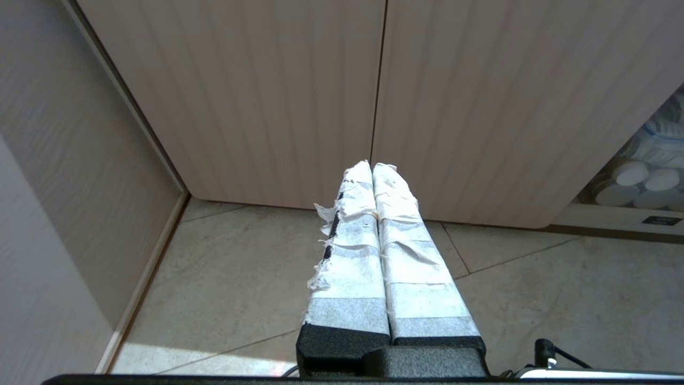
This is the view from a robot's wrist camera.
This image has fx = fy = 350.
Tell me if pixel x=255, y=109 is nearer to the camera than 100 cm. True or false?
true
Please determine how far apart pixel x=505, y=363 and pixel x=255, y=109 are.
66.6 cm
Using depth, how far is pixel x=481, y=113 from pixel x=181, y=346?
69.8 cm
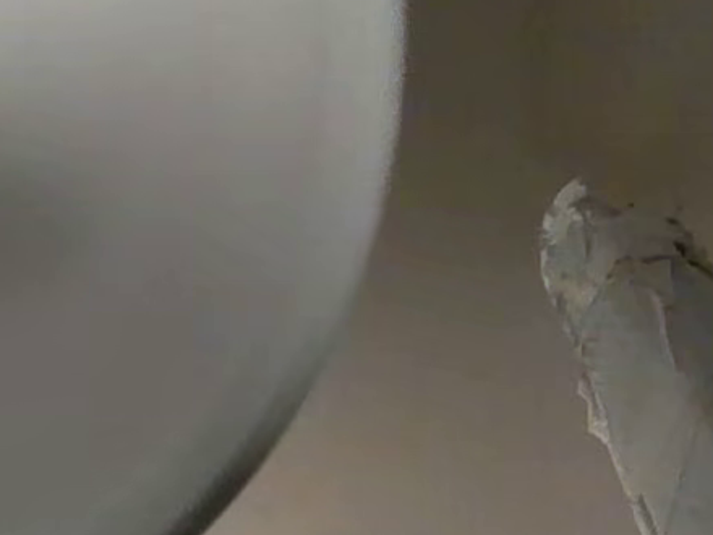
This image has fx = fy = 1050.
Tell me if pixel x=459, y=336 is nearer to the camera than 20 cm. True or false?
true
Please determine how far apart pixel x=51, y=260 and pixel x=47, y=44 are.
3.0 cm
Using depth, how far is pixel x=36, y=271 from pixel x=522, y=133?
7.3 cm
